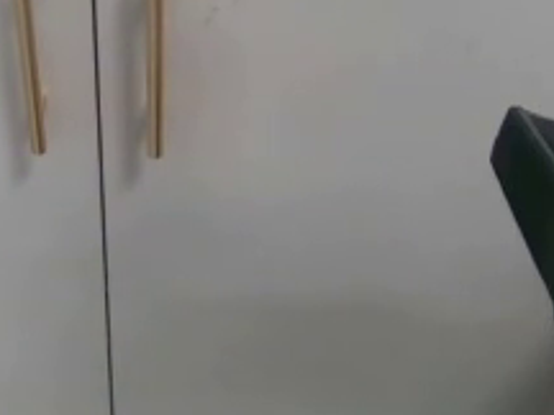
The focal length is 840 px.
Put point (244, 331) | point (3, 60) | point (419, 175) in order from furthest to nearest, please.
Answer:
1. point (244, 331)
2. point (419, 175)
3. point (3, 60)

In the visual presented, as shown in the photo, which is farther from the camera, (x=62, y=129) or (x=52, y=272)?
(x=52, y=272)

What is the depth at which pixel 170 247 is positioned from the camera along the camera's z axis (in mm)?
665

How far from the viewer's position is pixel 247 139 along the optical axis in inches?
23.71

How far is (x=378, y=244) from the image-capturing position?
2.238 ft

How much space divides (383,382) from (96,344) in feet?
0.872

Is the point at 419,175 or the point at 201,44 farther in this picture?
the point at 419,175

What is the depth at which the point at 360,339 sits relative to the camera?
2.484 ft

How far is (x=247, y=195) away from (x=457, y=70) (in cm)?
17.3

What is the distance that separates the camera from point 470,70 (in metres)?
0.581

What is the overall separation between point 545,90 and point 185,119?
24.2 centimetres

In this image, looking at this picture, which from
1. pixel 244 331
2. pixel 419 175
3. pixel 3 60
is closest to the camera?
pixel 3 60

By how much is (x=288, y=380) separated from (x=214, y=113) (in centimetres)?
30.8

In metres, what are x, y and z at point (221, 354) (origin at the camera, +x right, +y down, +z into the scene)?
(-0.052, 0.131, 0.757)

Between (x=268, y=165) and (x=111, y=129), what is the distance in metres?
0.117

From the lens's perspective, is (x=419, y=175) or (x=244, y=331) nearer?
(x=419, y=175)

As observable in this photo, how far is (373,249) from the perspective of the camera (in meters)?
0.686

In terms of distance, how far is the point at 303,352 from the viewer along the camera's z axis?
765 mm

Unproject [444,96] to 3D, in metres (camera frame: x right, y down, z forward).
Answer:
(0.111, -0.076, 0.594)

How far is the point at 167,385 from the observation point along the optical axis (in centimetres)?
78.3

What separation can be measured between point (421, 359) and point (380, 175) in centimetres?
22.2

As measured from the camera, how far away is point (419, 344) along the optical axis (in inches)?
30.23

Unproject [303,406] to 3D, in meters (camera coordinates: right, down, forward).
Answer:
(0.022, 0.188, 0.818)
